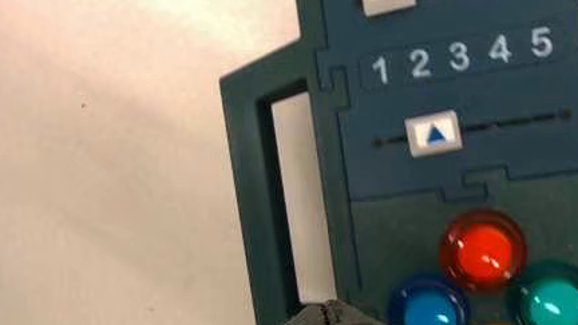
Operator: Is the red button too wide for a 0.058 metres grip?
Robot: no
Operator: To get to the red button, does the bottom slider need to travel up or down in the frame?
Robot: down
